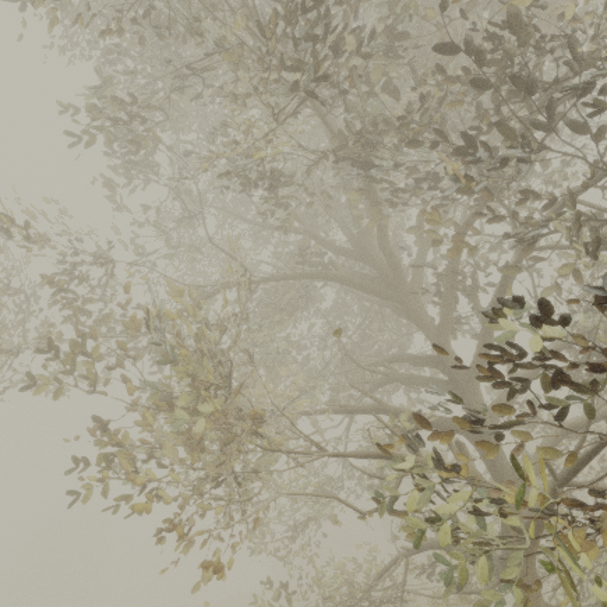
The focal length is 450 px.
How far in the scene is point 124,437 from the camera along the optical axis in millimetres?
5165

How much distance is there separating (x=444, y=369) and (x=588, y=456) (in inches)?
148

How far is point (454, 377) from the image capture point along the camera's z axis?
314 inches

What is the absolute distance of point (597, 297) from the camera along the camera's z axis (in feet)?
9.39

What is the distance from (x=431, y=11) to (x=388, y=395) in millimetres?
10451

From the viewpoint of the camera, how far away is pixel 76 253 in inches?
250

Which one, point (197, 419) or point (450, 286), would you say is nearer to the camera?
point (197, 419)

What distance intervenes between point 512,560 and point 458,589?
54 centimetres

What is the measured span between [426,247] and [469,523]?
602cm

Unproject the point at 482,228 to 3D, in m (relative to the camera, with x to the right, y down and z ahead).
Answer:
(4.35, -1.81, 10.84)

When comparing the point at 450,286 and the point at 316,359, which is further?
the point at 316,359

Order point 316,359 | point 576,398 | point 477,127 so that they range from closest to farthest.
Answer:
point 576,398 < point 477,127 < point 316,359

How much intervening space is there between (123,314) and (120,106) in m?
3.87

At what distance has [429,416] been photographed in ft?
24.5

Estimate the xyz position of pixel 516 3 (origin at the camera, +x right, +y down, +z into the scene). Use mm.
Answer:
(1880, -2625, 3986)

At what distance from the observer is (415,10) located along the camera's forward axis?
503cm

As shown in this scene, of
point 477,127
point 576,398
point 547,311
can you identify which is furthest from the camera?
point 477,127

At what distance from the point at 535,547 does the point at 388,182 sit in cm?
532

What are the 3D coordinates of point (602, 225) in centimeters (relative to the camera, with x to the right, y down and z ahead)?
(332, -86, 493)

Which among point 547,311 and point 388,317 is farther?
point 388,317

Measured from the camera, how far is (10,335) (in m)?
7.74
